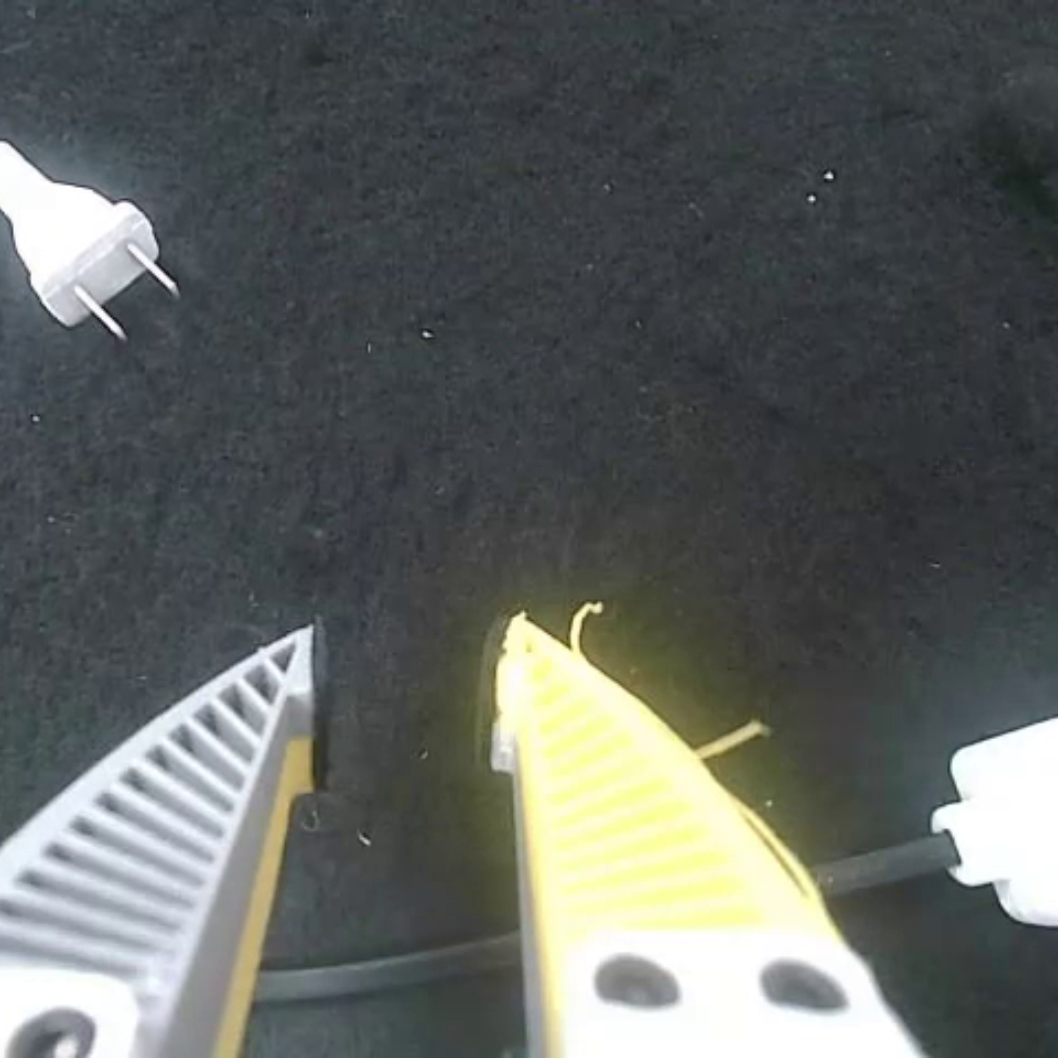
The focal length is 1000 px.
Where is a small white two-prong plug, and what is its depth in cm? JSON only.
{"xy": [84, 247], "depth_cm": 18.8}
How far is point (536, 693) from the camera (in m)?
0.125
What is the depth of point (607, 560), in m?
0.181
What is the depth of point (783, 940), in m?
0.083
